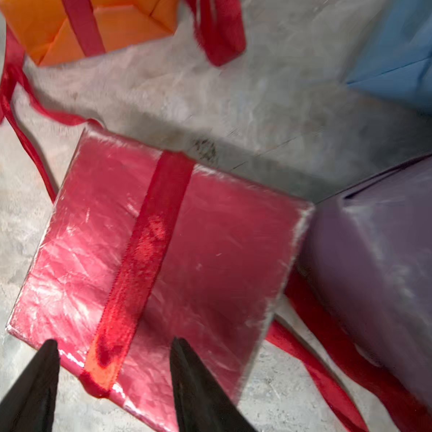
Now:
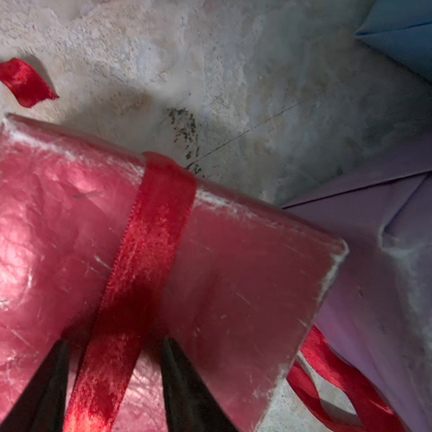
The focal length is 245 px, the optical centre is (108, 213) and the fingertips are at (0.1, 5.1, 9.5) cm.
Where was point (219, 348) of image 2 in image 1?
[216, 280]
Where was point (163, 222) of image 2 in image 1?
[173, 183]
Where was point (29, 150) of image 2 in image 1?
[97, 140]
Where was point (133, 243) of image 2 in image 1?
[152, 195]
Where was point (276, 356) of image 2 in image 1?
[263, 290]
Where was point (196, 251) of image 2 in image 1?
[196, 203]
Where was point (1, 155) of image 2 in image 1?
[82, 143]
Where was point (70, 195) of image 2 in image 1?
[117, 165]
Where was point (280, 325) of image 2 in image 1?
[263, 264]
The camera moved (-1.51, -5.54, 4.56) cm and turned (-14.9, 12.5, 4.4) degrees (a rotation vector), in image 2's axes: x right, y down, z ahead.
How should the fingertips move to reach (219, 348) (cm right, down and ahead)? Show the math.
In image 1: (216, 280)
Lens distortion: small
Without the rotation = (216, 280) rotated by (14.9, -12.5, -4.4) degrees = (156, 207)
Shift in y = 207 - 348 = -141 px
Pixels from centre = 207 - 213 = -6 px
Depth = (focal length * move down - pixels from centre * move ahead) / shift = (245 * (-5.54) - (-6) * 4.56) / (-141) = (-1357.3 - (-27.36)) / (-141) = -1329.94 / (-141) = 9.4 cm
Right of the camera ~ 4.3 cm
Down from the camera ~ 4.9 cm
Offset = (right, down, depth) - fingertips = (4.3, 4.9, 9.4) - (0.1, 5.1, 9.5) = (4.2, -0.2, -0.1) cm
Is that point where the fingertips would close? maybe
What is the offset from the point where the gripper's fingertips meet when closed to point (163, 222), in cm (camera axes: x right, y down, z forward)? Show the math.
In image 1: (173, 183)
Lens distortion: small
Without the rotation = (173, 183) rotated by (14.9, -12.5, -4.4) degrees = (115, 113)
Shift in y = 113 - 222 = -109 px
Pixels from centre = 113 - 213 = -100 px
Depth = (focal length * move down - pixels from centre * move ahead) / shift = (245 * (-5.54) - (-100) * 4.56) / (-109) = (-1357.3 - (-456)) / (-109) = -901.3 / (-109) = 8.3 cm
Right of the camera = (x - centre x) * depth / focal length = (163 - 108) * 8.3 / 245 = 1.9 cm
Down from the camera = (y - centre y) * depth / focal length = (222 - 213) * 8.3 / 245 = 0.3 cm
Offset = (right, down, depth) - fingertips = (1.9, 0.3, 8.3) - (0.1, 5.1, 9.5) = (1.8, -4.8, -1.2) cm
Is that point where the fingertips would close? no
